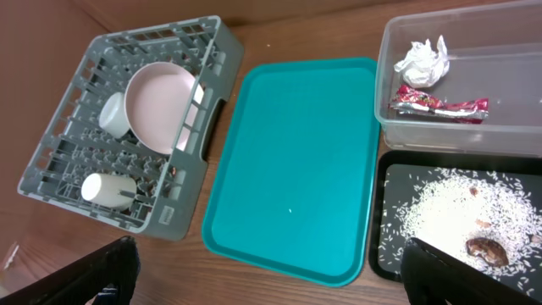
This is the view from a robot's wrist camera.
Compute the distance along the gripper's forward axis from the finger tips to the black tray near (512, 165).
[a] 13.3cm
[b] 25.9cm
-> [b]
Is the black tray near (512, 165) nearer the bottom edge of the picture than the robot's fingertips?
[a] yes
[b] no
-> [b]
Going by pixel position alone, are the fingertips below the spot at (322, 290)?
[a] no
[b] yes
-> [a]
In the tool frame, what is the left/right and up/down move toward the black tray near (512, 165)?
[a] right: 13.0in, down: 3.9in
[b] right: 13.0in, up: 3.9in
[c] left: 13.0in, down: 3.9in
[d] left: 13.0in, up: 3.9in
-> [a]
